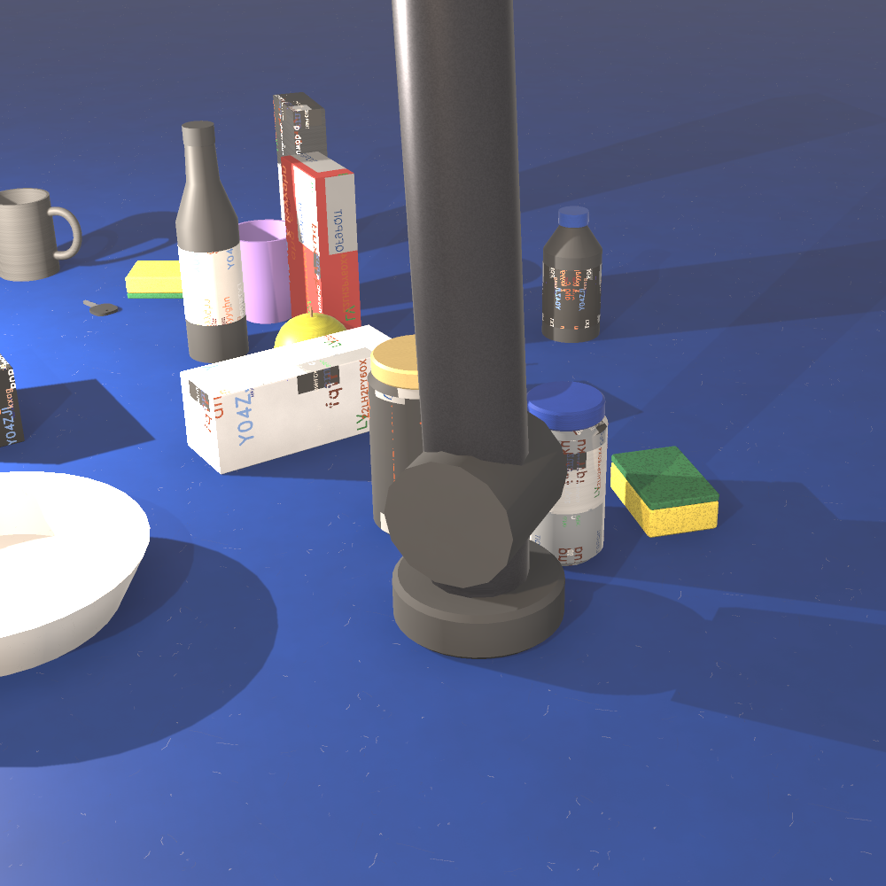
Prompt: How far away from the viewer does the mug located at 32,235 sit? Answer in metres.
Response: 1.62m

Prompt: Say how far the mug located at 32,235 is from the sponge located at 664,491. Answer in metres.
Response: 0.87m

Prompt: So is the surface at 247,350 further from the camera than 0.9m, would you say?
Response: yep

Prompt: Estimate the distance that separates the surface at 685,513 and the bottle located at 571,279. Answer in metres.
Response: 0.40m

Prompt: Work out how much farther the surface at 731,42 lies from the camera than the sponge located at 664,491 does. Answer in metres.
Response: 1.71m

Prompt: What's the distance from my viewpoint to the bottle located at 571,279? Answer in metres.
Response: 1.42m

Prompt: farther from camera: the box located at 322,237 or the surface at 47,535?
Response: the box located at 322,237

Prompt: distance from camera to the surface at 304,119? Answer in metres.
Response: 1.61m

